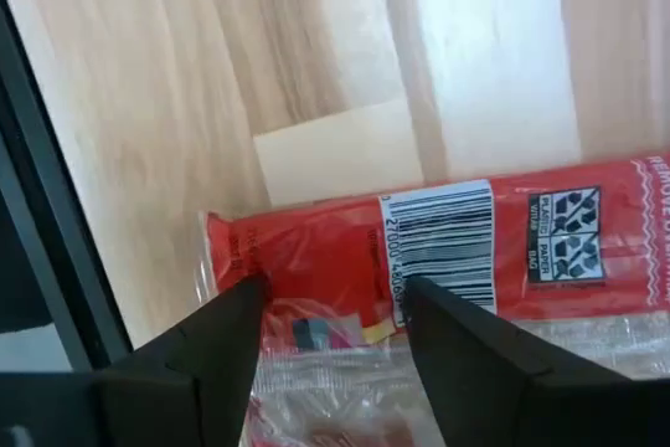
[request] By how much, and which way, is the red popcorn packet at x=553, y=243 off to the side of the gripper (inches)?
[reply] 2 right
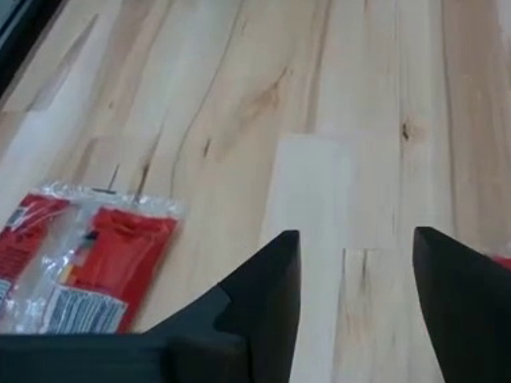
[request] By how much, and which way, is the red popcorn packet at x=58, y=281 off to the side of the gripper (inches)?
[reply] 5 left
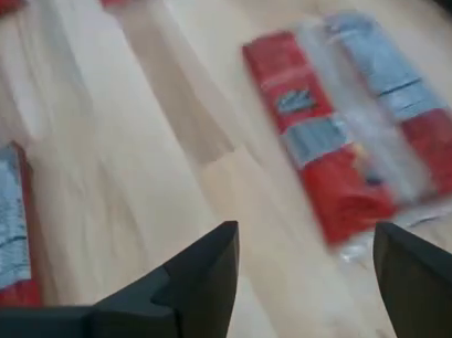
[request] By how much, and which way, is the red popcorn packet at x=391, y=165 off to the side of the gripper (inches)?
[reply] 2 right
